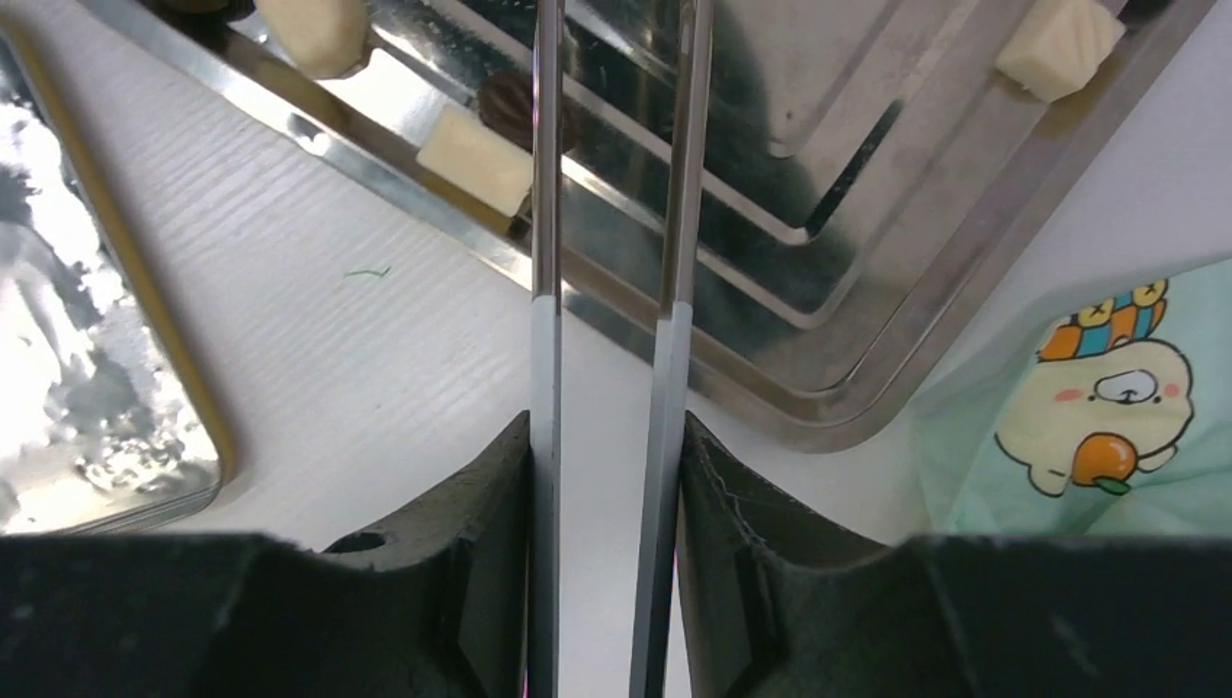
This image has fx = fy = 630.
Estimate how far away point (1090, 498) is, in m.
0.248
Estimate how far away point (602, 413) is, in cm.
24.1
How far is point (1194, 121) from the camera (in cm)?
22.5
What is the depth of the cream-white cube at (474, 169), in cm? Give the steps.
Real size ≈ 2.1 cm
Edges: (463, 189), (496, 134)
Apparent size = √((496 − 463)² + (189 − 134)²) = 64 px
Depth = focal length × real size ÷ apparent size = 630 × 2.1 ÷ 64 = 20.7 cm
